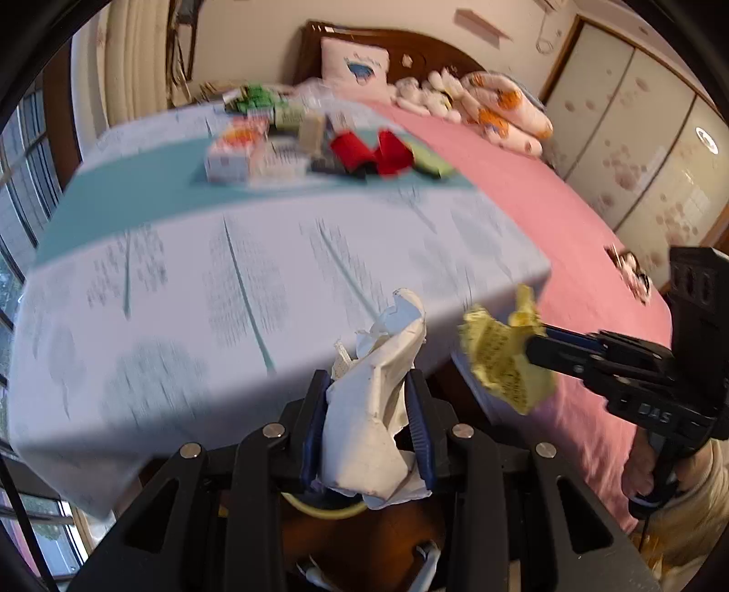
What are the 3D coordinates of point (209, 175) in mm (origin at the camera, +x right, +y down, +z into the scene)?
(-169, -147, 252)

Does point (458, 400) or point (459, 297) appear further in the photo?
point (458, 400)

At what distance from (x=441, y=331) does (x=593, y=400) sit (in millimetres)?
460

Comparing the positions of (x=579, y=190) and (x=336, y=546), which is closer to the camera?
(x=336, y=546)

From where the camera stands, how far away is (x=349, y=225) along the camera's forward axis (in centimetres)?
27.2

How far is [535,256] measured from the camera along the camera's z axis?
1.127ft

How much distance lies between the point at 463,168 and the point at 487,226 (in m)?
0.637

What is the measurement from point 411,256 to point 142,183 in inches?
13.46

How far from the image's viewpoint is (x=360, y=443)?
0.071m

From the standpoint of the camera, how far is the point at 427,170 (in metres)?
0.381

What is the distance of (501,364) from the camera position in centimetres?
15.7

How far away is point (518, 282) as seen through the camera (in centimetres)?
29.4

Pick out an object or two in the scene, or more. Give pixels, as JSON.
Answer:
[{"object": "crumpled white paper", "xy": [373, 401]}]

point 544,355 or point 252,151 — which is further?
point 252,151

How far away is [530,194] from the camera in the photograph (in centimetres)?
95.0

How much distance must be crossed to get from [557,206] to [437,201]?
1.104 metres

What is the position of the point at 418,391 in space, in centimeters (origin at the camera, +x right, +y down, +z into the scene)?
(2.0, 3.0, 9.7)

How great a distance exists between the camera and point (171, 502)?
46mm
